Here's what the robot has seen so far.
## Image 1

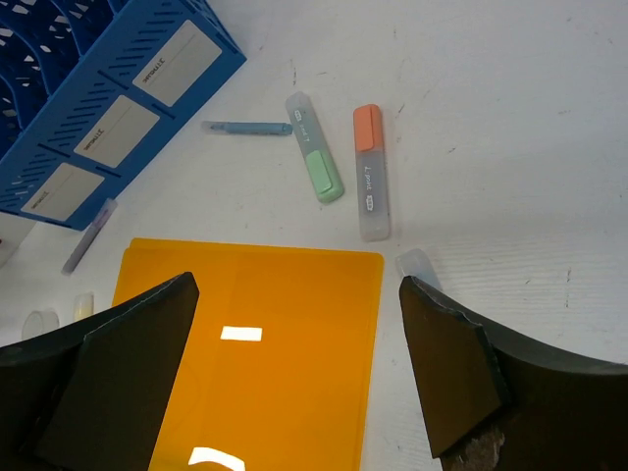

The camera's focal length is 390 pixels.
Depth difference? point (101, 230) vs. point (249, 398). Roughly 6.4 inches
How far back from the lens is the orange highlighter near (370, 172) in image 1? Roughly 12.4 inches
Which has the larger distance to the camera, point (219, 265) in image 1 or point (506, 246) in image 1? Point (219, 265) in image 1
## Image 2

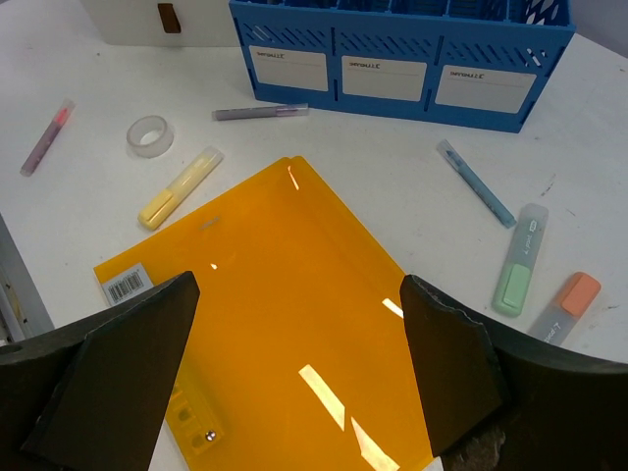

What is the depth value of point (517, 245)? Roughly 14.1 inches
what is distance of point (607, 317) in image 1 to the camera Roughly 8.9 inches
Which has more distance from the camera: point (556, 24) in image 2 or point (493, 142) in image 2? Point (493, 142) in image 2
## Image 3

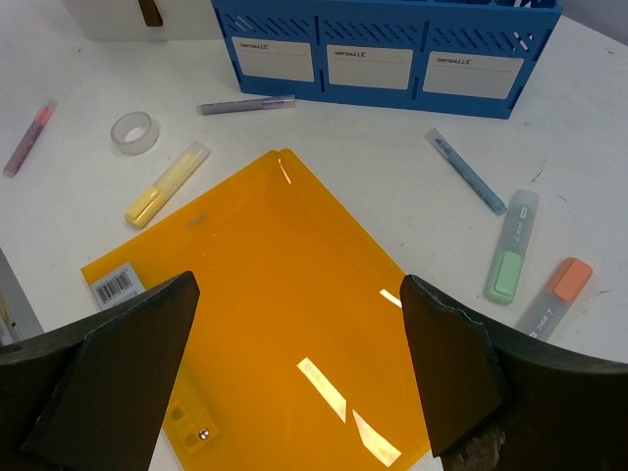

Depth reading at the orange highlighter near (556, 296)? Roughly 12.8 inches
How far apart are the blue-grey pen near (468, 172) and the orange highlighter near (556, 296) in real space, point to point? Roughly 5.7 inches
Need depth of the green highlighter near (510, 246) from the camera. Roughly 13.7 inches
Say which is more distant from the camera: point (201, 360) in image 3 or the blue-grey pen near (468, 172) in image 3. The blue-grey pen near (468, 172) in image 3
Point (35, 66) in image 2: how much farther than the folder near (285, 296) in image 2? Roughly 7.8 inches
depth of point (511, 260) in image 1 Roughly 10.2 inches
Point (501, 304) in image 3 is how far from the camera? Roughly 13.3 inches
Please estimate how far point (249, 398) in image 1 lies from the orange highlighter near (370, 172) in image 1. Roughly 8.6 inches
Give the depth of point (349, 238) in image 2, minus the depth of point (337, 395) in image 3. 2.9 inches
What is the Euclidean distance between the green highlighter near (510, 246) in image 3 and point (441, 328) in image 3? Roughly 11.1 inches
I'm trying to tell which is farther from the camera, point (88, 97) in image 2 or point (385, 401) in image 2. Point (88, 97) in image 2
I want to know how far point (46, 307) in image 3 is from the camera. Roughly 14.8 inches
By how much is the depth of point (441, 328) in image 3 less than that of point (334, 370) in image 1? 7.6 inches
